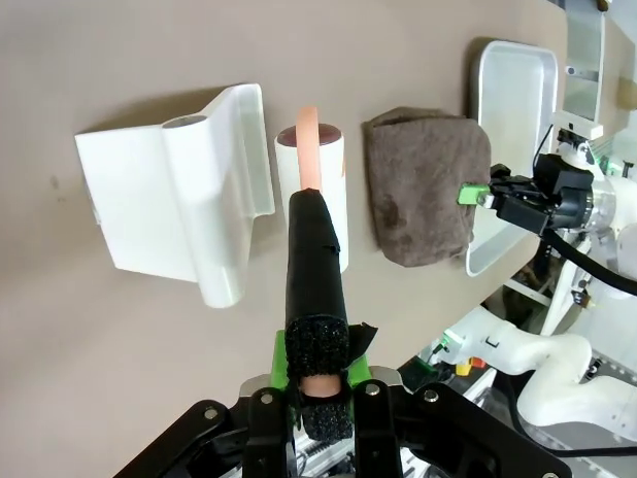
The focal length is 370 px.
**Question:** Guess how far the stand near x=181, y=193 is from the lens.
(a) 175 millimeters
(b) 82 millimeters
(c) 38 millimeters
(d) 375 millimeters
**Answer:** (a) 175 millimeters

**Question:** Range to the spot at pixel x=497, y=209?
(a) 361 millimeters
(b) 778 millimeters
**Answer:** (a) 361 millimeters

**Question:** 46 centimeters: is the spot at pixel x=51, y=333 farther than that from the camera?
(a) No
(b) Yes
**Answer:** (a) No

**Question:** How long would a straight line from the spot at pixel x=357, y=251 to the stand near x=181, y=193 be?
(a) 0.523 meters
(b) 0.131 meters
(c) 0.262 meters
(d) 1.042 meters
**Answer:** (c) 0.262 meters

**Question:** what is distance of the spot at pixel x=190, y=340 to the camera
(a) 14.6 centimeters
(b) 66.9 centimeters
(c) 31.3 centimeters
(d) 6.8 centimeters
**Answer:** (c) 31.3 centimeters

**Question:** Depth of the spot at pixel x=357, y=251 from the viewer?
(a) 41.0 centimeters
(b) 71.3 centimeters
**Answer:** (a) 41.0 centimeters

